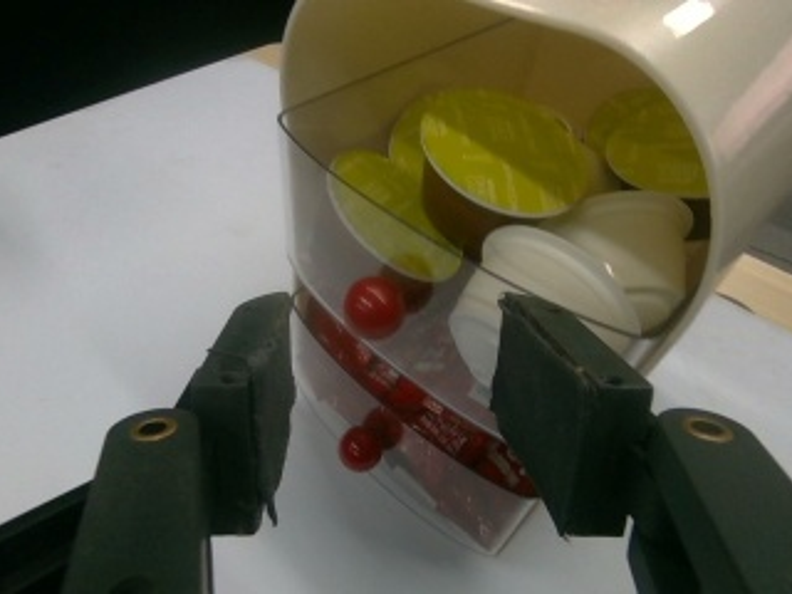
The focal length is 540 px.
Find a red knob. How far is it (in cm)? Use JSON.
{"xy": [374, 305], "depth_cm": 14.5}
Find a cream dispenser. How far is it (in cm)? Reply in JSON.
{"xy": [763, 75], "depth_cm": 10.5}
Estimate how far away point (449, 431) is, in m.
0.178
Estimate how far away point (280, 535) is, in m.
0.237
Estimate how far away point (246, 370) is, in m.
0.076
